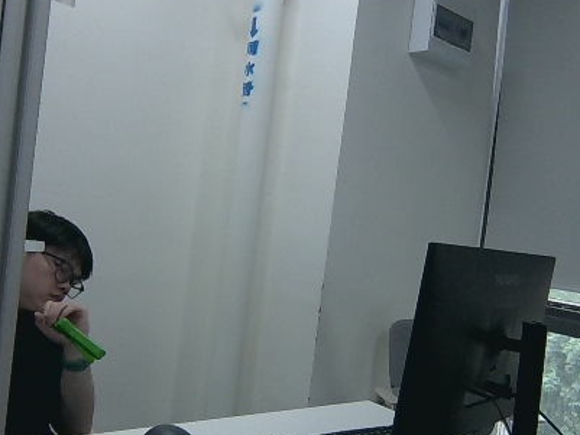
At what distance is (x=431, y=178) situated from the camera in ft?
9.055

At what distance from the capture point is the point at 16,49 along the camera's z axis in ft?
1.536

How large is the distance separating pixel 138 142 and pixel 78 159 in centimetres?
24.3

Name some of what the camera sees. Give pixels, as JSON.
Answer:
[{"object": "seated person", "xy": [36, 380]}]

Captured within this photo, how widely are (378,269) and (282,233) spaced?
1.300 ft

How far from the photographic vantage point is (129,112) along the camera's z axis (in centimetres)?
257.6

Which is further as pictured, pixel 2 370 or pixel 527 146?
pixel 527 146

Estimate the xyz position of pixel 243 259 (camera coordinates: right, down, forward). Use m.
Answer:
(-0.183, 0.166, 2.657)

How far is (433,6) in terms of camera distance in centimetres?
258.3

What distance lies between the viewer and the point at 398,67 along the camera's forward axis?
8.481 feet

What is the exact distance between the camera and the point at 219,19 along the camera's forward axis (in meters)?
2.782

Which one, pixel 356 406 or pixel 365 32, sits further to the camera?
pixel 365 32

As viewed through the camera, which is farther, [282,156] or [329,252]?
[282,156]

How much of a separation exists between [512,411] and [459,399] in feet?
0.653

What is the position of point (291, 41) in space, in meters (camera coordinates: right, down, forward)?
(0.006, -0.686, 2.637)

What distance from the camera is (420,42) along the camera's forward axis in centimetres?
260.0

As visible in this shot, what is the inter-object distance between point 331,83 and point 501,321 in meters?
1.489

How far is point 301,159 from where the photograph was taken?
8.332 feet
